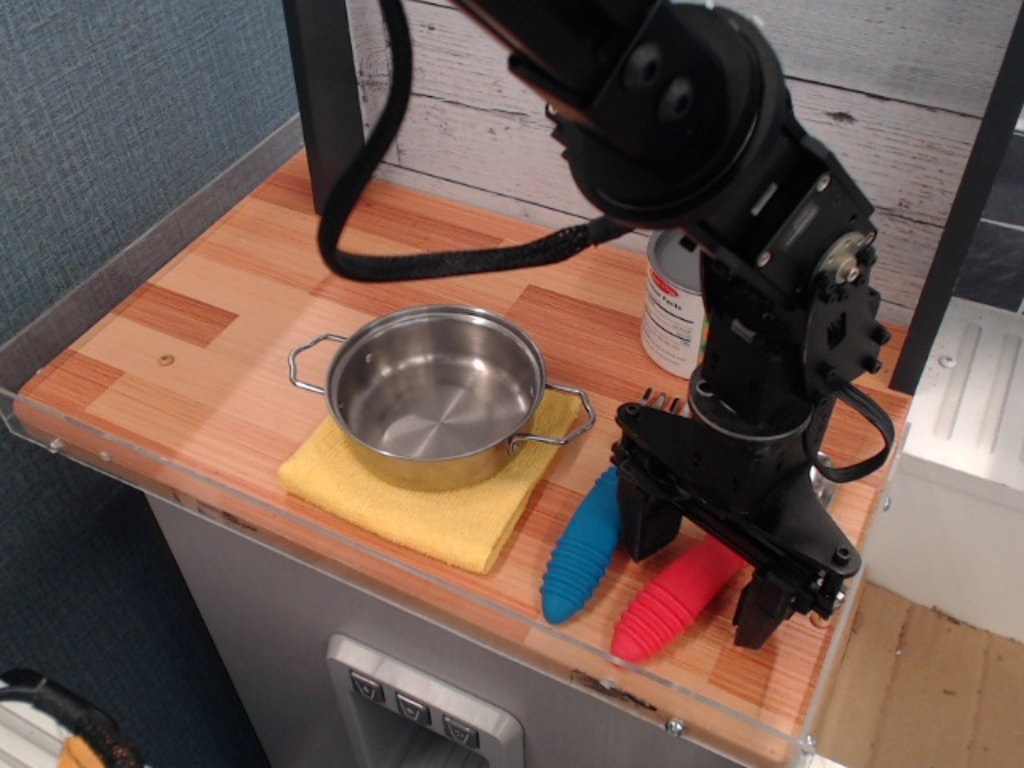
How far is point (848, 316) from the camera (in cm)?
27.2
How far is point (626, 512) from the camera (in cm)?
38.1
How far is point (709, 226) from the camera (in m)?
0.228
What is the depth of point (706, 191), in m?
0.205
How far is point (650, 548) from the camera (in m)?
0.400
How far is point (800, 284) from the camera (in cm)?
25.4
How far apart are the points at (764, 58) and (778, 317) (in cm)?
10.3
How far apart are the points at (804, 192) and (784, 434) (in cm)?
9.1
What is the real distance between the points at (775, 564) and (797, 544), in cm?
1.9
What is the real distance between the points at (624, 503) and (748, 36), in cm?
21.1
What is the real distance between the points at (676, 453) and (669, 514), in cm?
4.9
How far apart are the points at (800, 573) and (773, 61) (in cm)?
19.2
